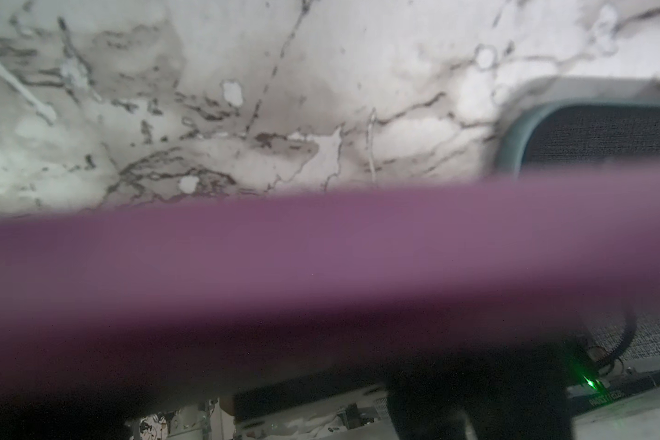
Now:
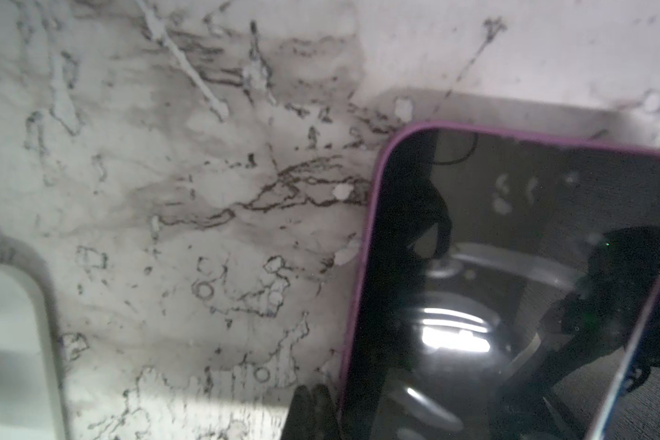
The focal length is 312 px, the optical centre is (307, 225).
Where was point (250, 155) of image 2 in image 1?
[87, 157]
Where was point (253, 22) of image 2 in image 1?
[61, 18]
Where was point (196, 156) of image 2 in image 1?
[33, 163]
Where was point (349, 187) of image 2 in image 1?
[194, 179]
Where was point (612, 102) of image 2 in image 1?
[444, 63]
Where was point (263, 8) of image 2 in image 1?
[67, 3]
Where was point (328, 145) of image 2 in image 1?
[164, 138]
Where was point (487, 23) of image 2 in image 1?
out of view
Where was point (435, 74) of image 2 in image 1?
[256, 54]
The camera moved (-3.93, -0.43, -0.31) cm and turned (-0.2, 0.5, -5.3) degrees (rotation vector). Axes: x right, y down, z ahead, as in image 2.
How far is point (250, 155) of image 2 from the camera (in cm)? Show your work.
Same point in image 1: (87, 157)
Lens distortion: small
With the camera's turn undone = (87, 157) rotated by (0.2, -0.5, 5.3) degrees = (90, 135)
Shift in x = 90 - 250 = -160 px
Pixels from centre = 90 - 307 = -217 px
Depth = (focal length * move right - pixels from centre * move ahead) / shift = (312 * (-3.93) - (-217) * (-0.31)) / (-160) = (-1226.16 - 67.27) / (-160) = -1293.43 / (-160) = 8.1 cm
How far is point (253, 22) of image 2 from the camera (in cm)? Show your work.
Same point in image 1: (61, 18)
Lens distortion: small, but non-square pixels can throw off triangulation
Estimated depth: about 7.3 cm
